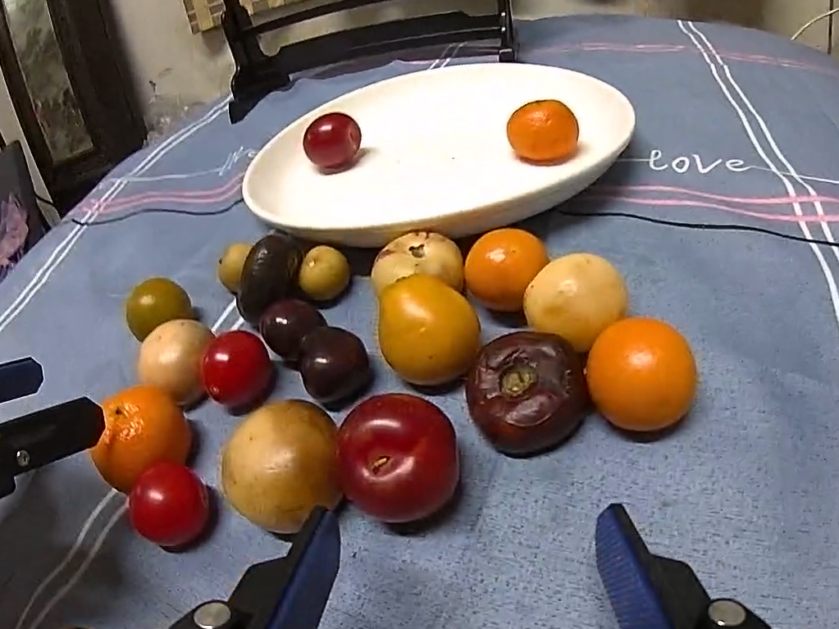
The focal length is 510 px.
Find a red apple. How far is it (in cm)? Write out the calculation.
Position in the image: (398, 457)
Endpoints: (395, 393), (403, 525)
Size in the image = √((403 - 395)² + (525 - 393)²) = 132 px
Actual size ≈ 3.9 cm
Distance from the camera = focal length · actual size / size in the image = 510 · 3.9 / 132 = 15.1 cm
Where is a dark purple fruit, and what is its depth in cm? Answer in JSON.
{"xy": [527, 389], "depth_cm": 16.5}
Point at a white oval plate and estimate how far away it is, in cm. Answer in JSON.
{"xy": [396, 230], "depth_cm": 21.8}
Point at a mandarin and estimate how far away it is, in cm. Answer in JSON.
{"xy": [541, 133], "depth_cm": 26.8}
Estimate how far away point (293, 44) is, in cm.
51.1
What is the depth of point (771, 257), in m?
0.209
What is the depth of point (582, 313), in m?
0.171
